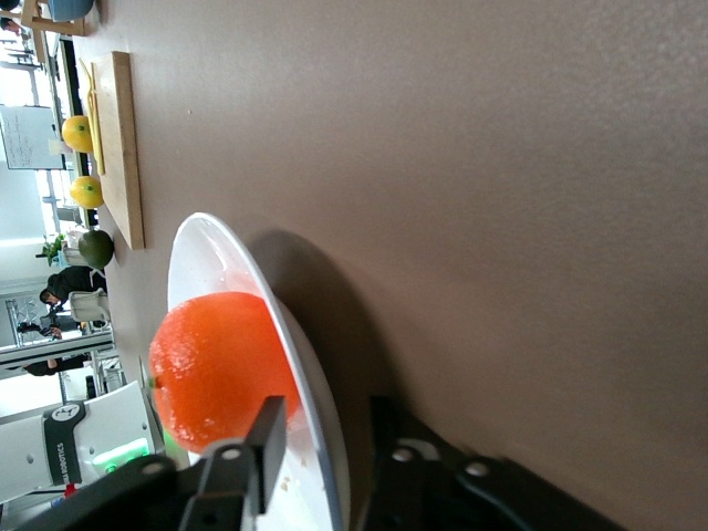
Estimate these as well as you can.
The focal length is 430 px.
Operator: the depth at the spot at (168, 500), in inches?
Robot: ~4.2 inches
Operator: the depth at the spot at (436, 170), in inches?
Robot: ~4.7 inches
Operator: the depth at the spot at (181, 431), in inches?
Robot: ~6.8 inches
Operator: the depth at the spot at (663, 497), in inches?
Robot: ~3.2 inches
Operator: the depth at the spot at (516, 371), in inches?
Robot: ~4.2 inches
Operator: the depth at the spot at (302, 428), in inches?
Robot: ~7.8 inches
